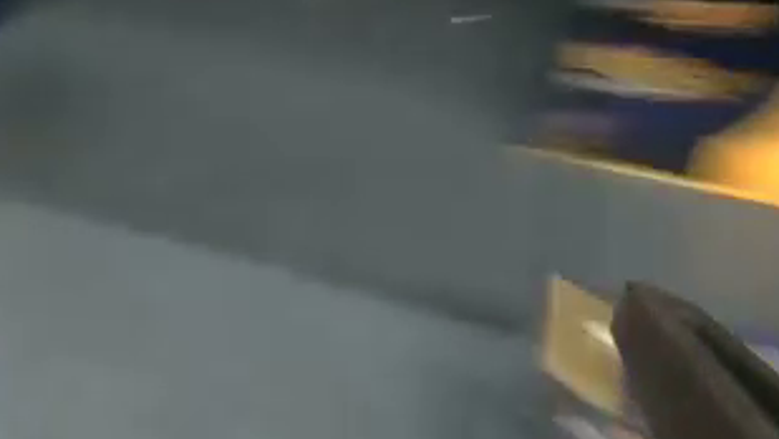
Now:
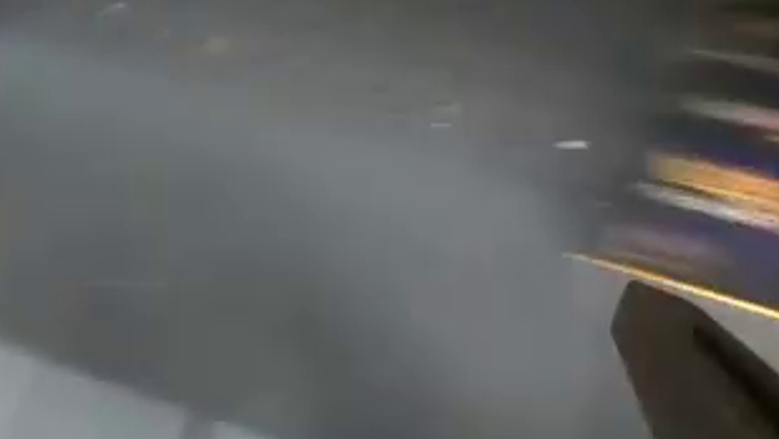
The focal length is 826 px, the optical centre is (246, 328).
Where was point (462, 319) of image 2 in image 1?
[426, 181]
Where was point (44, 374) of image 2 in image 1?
[105, 228]
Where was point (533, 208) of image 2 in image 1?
[479, 104]
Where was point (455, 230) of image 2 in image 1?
[418, 122]
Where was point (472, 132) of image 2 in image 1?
[430, 53]
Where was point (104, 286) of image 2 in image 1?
[147, 169]
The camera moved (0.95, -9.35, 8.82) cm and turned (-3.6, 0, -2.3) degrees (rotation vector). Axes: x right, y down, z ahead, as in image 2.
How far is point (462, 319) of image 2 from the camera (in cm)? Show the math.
Match in image 1: (426, 181)
Lens distortion: small
Without the rotation = (426, 181) rotated by (3.6, 0, 2.3) degrees = (435, 134)
Parallax in y = 134 − 319 = -185 px
Pixels from centre = 134 − 328 = -194 px
Depth = (focal length × move down − pixels from centre × move ahead) ÷ parallax = (826 × (-9.35) − (-194) × 8.82) ÷ (-185) = (-7723.1 − (-1711.08)) ÷ (-185) = -6012.02 ÷ (-185) = 32.5 cm
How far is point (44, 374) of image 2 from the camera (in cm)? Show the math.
Match in image 1: (105, 228)
Lens distortion: small
Without the rotation = (105, 228) rotated by (3.6, 0, 2.3) degrees = (109, 169)
Parallax in y = 169 − 374 = -205 px
Pixels from centre = 169 − 328 = -159 px
Depth = (focal length × move down − pixels from centre × move ahead) ÷ parallax = (826 × (-9.35) − (-159) × 8.82) ÷ (-205) = (-7723.1 − (-1402.38)) ÷ (-205) = -6320.72 ÷ (-205) = 30.8 cm
